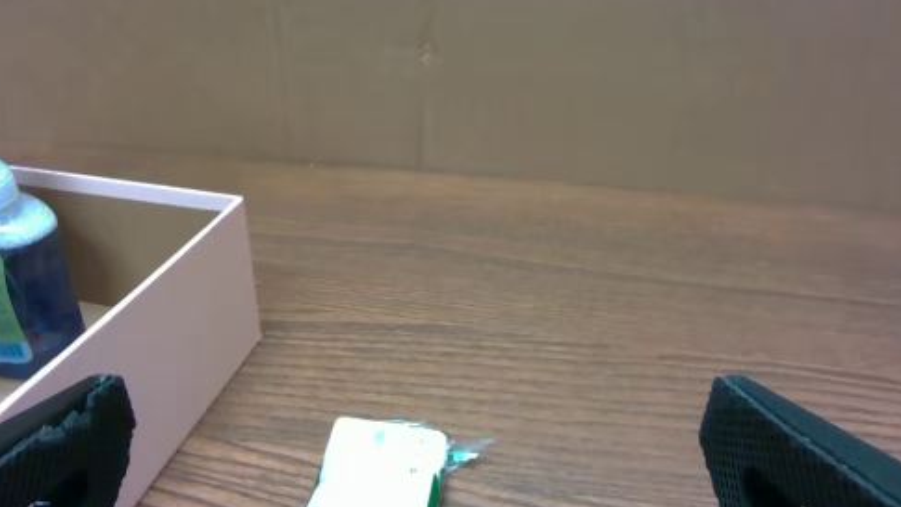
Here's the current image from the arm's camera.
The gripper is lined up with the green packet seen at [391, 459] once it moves 0.9cm to the left and 15.9cm down.
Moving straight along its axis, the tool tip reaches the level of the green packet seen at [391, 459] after 13.1cm.
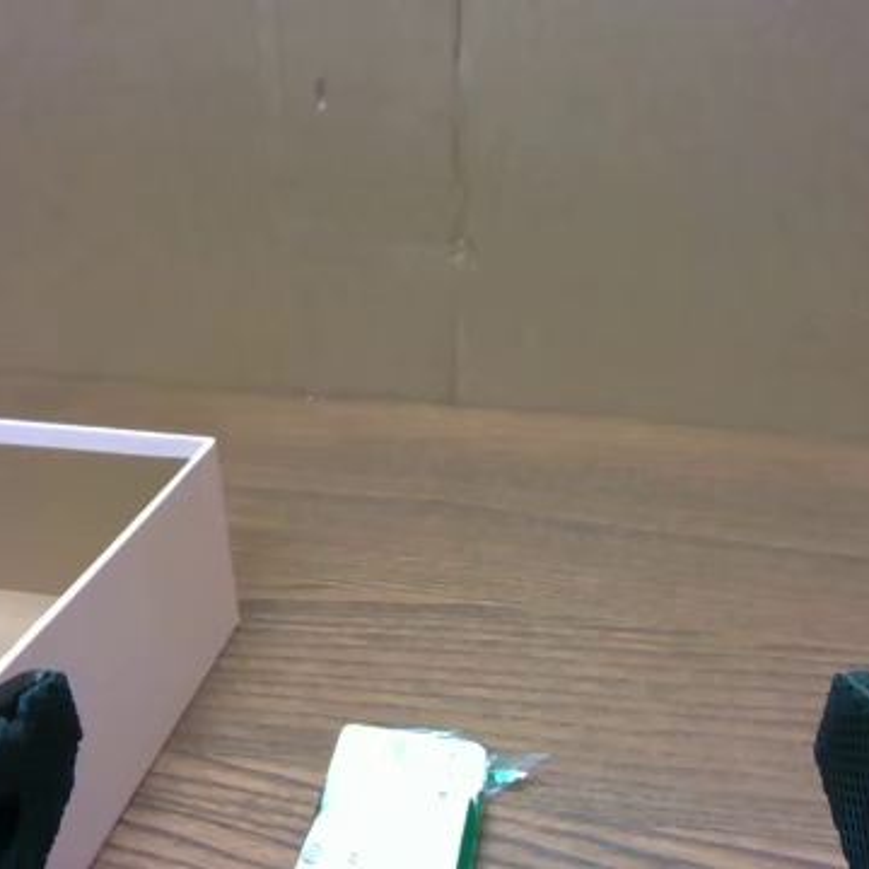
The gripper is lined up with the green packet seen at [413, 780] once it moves 0.9cm to the left and 16.0cm down.
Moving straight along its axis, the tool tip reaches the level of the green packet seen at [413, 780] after 13.1cm.
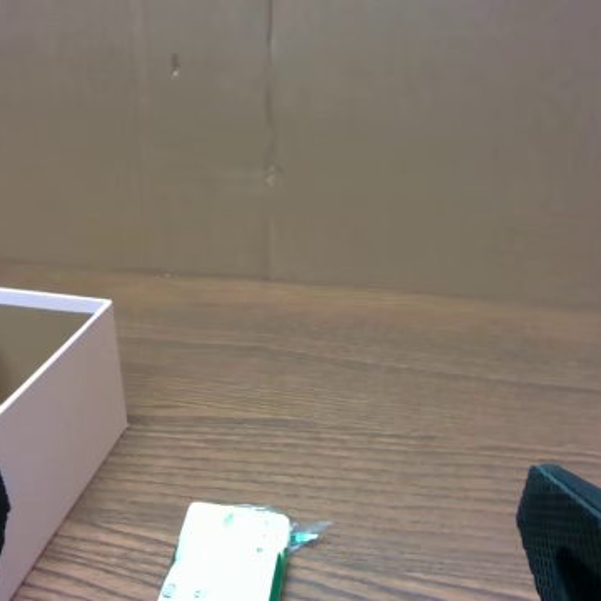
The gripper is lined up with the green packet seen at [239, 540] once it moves 0.9cm to the left and 16.0cm down.
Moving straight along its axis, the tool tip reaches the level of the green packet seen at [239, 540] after 13.2cm.
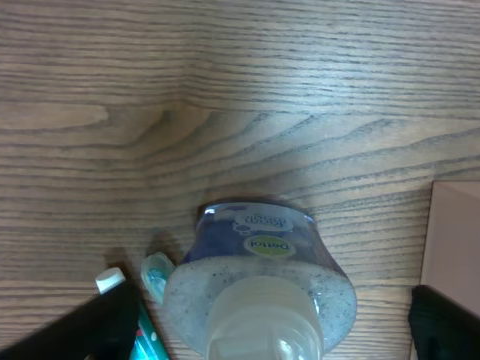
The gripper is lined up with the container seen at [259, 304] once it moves 0.5cm to the left and 1.5cm down.
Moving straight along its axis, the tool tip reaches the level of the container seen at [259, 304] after 1.1cm.
